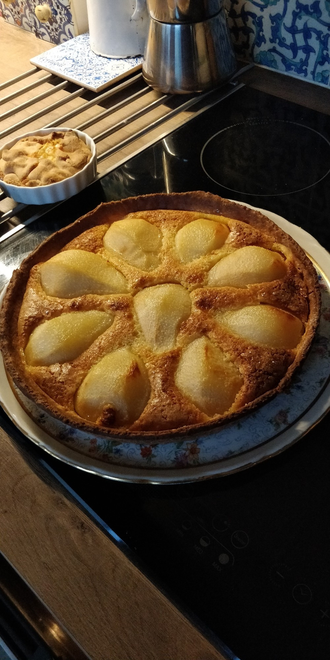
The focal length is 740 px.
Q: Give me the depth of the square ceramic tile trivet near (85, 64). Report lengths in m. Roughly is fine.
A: Maybe 1.12 meters.
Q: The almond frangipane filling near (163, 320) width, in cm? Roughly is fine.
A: About 29 centimeters across.
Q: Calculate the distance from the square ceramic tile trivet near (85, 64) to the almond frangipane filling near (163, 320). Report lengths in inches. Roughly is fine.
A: roughly 22 inches
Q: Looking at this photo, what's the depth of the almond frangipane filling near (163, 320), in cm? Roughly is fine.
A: Around 74 centimeters.
